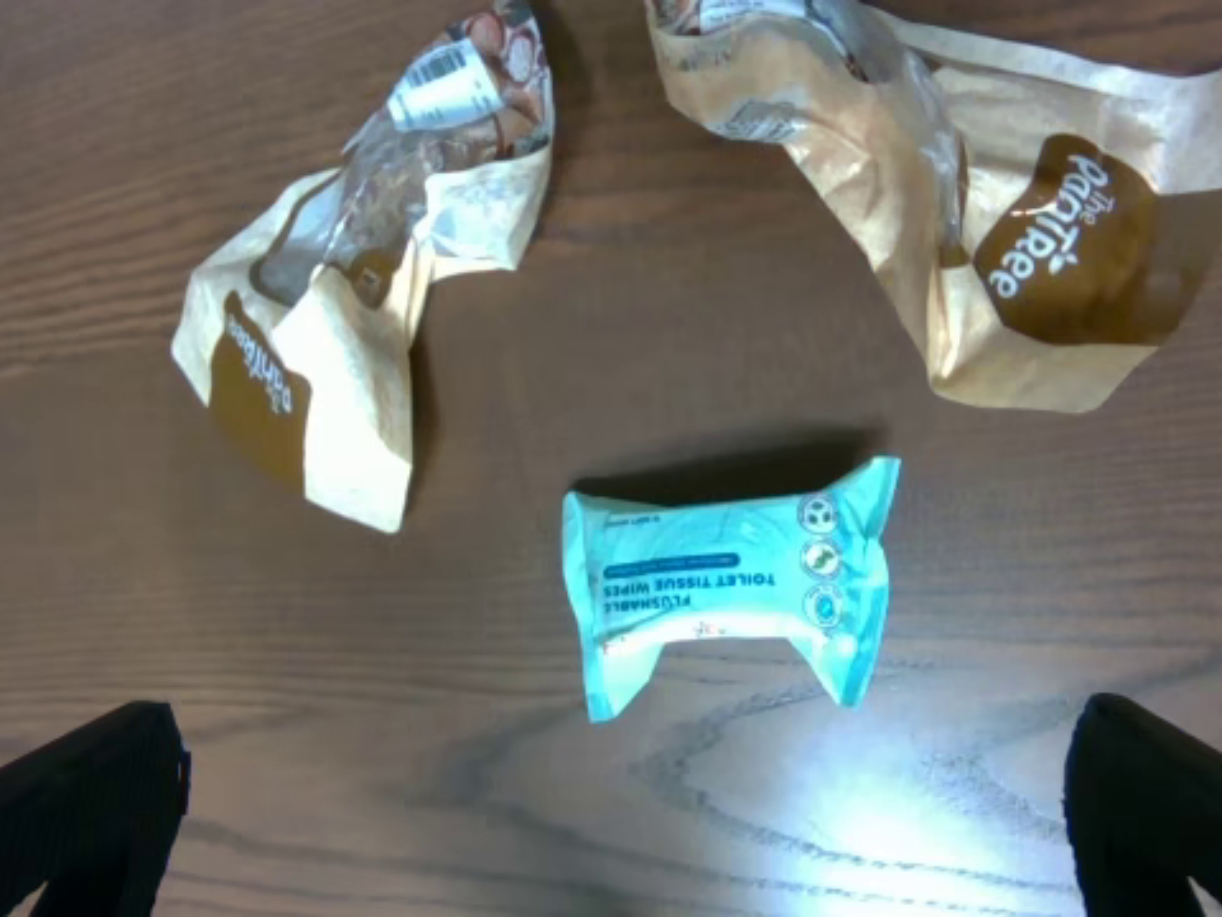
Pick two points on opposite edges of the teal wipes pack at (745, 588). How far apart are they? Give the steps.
Real size ~ 11.4 cm
Edges: (570, 600), (888, 580)
Size in the image = sqrt((888 - 570)**2 + (600 - 580)**2) = 319 px
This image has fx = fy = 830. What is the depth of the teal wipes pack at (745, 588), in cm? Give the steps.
Distance = focal length * real size / size in the image = 830 * 11.4 / 319 = 29.7 cm
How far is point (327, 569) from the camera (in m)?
0.373
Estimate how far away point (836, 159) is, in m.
0.301
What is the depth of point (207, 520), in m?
0.390
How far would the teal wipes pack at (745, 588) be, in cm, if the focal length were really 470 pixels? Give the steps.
Distance = focal length * real size / size in the image = 470 * 11.4 / 319 = 16.8 cm
